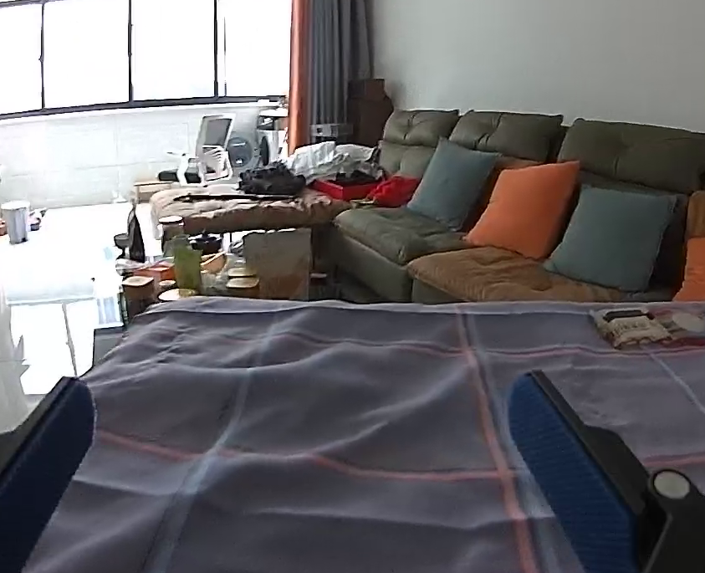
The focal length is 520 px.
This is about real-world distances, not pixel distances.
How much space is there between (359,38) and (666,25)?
8.460 ft

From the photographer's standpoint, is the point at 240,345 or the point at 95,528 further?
the point at 240,345

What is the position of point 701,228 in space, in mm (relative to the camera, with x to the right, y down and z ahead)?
(1062, -141, 1294)

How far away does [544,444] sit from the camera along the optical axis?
0.096m

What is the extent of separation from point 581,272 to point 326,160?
72.11 inches

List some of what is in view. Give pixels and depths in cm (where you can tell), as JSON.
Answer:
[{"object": "cluttered coffee table", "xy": [218, 261]}, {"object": "purple plaid tablecloth", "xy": [303, 512], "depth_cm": 23.4}, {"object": "wrapper", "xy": [633, 326], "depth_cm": 41.5}]

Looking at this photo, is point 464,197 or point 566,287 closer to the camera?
point 566,287

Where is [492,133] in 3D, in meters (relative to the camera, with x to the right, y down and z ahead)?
(0.668, -0.704, 2.290)

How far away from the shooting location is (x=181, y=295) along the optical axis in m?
1.118

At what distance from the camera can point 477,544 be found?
0.217 metres

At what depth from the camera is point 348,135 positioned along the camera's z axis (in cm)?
354.4

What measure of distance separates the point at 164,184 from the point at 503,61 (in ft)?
8.631

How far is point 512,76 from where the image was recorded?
7.846 ft

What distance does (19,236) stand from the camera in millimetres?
3252

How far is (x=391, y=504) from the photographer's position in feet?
0.799

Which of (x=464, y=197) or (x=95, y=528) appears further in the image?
(x=464, y=197)

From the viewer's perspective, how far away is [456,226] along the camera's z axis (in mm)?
2170

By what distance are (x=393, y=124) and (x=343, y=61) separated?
0.931 meters
